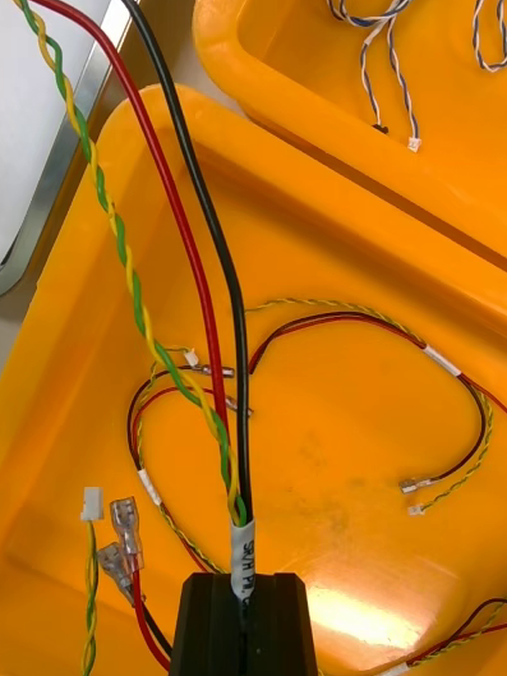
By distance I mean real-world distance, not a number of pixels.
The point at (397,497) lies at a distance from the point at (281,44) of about 24.2 cm.
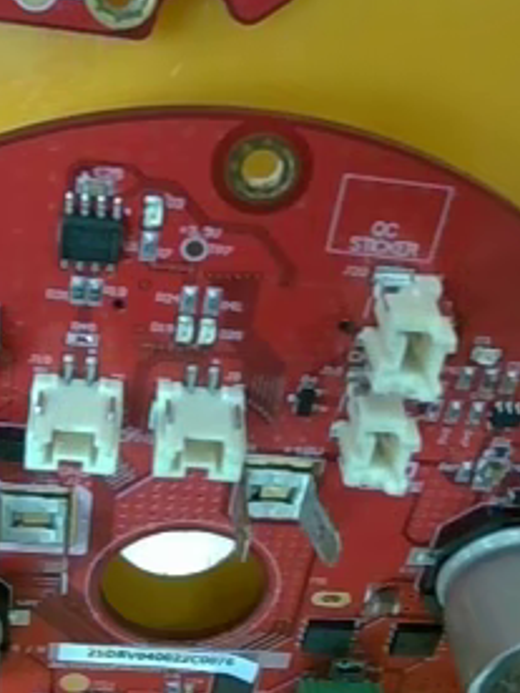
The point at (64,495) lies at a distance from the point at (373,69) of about 5.1 cm.
